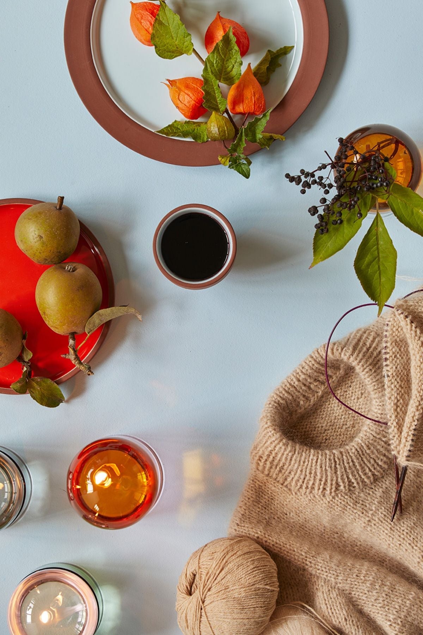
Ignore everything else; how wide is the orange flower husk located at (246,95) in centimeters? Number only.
3.4

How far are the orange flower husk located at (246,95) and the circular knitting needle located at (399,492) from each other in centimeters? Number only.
41.1

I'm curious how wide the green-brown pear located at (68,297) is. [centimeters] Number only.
6.2

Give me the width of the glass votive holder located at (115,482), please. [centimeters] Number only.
9.0

